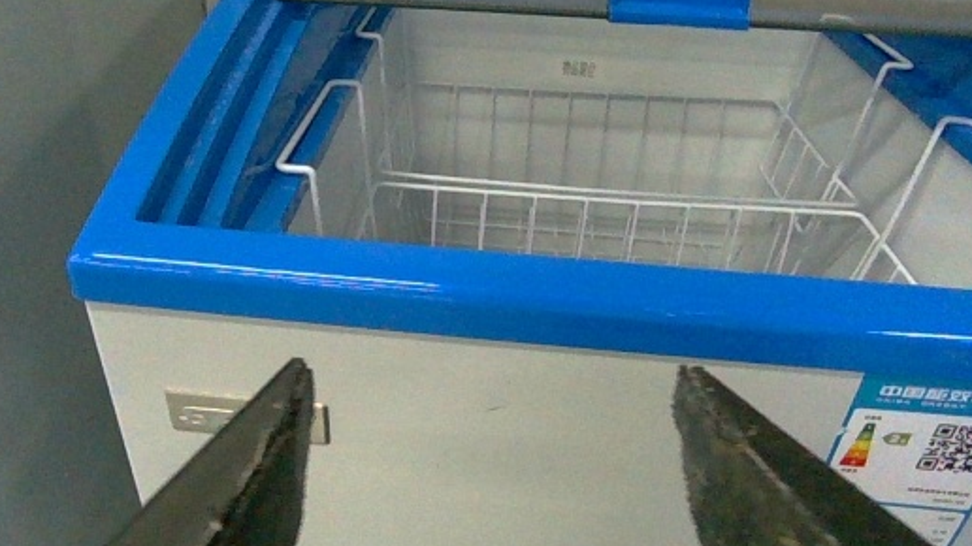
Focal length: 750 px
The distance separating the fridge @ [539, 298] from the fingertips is 17.9 centimeters.
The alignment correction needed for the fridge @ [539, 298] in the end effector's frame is 3.4 centimeters right and 9.1 centimeters down.
